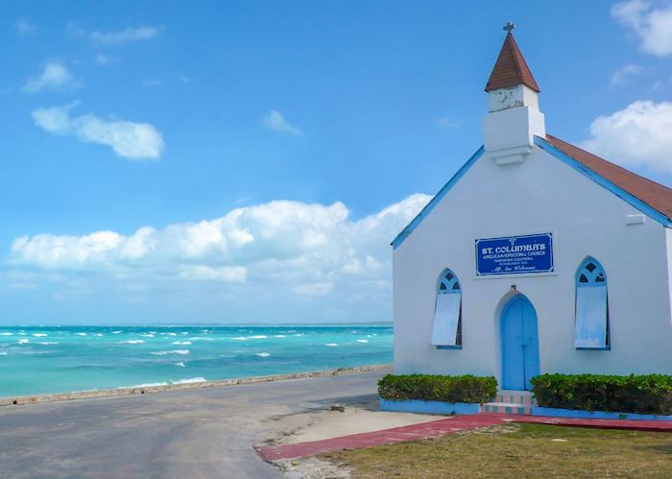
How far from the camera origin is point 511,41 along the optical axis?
19438 millimetres

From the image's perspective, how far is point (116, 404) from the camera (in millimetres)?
21000

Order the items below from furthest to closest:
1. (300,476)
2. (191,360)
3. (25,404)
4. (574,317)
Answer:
(191,360) > (25,404) > (574,317) > (300,476)

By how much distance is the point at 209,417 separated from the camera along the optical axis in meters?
18.0

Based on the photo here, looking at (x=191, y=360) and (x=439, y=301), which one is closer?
(x=439, y=301)

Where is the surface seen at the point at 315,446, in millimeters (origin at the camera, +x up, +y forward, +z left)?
(-3958, 12977, 394)

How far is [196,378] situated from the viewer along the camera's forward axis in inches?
1889

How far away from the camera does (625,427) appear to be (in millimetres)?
14133

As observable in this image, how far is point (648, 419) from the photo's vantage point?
14727 millimetres

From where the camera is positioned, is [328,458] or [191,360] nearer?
[328,458]

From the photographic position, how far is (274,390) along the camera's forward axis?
2584 cm

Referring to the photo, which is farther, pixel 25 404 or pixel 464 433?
pixel 25 404

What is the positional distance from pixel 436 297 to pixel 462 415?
11.7 feet

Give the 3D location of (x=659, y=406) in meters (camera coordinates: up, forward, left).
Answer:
(-3.60, 14.66, -6.96)

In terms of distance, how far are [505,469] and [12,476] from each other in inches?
303

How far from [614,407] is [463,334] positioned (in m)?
4.54

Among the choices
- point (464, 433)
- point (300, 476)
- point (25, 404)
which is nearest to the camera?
point (300, 476)

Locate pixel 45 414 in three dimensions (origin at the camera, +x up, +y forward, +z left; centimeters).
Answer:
(-479, 1866, 797)

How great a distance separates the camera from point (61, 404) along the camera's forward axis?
21125 millimetres

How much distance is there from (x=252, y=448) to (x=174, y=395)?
1172 centimetres

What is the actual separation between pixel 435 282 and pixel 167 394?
11298mm

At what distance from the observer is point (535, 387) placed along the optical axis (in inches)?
646

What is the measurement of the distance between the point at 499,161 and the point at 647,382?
6.76m
